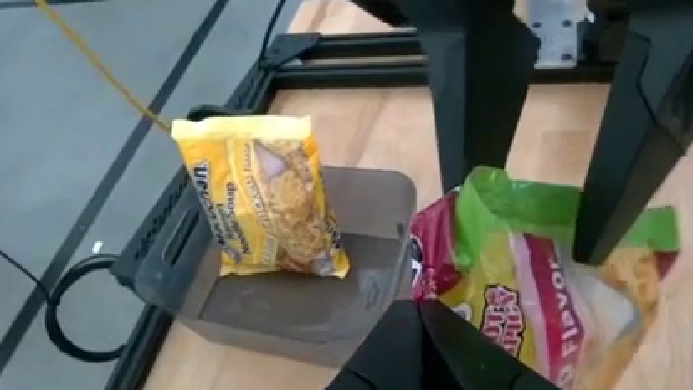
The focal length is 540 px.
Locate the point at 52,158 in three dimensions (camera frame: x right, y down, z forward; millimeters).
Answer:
(-1155, -142, 2166)

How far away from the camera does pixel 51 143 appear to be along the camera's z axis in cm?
223.8

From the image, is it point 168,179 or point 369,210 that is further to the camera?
point 168,179

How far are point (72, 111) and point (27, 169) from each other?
1.088 ft

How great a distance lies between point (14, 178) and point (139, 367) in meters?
2.053

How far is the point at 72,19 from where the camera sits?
9.543ft

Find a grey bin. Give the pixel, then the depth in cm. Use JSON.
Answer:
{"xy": [298, 288], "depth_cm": 46.3}

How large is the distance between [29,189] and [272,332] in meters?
1.993

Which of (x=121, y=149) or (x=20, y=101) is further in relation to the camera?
(x=20, y=101)

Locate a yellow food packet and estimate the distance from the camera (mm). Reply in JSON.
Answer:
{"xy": [260, 191], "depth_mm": 420}

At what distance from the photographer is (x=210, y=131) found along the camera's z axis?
0.421 meters

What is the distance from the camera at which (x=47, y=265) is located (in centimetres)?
179.2

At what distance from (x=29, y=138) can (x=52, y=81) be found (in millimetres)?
380

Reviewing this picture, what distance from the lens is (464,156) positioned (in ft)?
0.483

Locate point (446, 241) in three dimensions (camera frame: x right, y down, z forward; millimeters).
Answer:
(24, 11, 128)

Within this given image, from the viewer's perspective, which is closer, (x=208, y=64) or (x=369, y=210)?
(x=369, y=210)

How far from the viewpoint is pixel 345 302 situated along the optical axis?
1.455 feet

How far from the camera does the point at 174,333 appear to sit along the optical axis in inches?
18.35

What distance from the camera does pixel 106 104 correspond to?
232.1 cm
